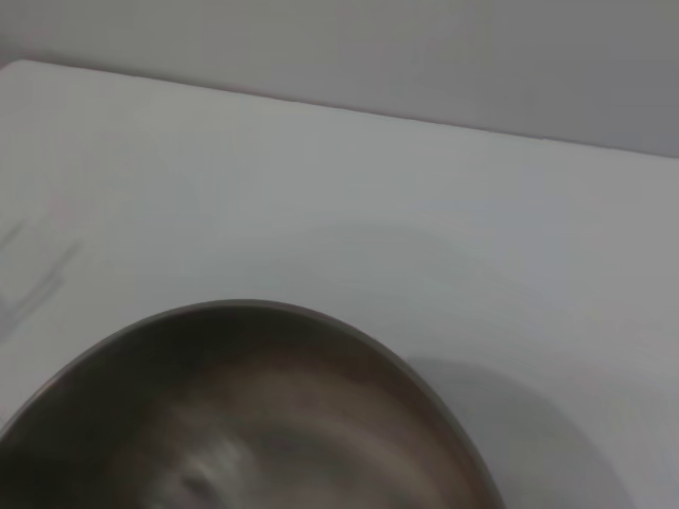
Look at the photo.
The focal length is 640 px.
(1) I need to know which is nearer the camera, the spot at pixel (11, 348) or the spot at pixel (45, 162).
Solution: The spot at pixel (11, 348).
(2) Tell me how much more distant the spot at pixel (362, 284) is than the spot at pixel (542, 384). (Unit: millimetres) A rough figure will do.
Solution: Approx. 69 mm.
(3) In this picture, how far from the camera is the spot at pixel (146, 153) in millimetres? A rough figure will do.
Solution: Approx. 538 mm.
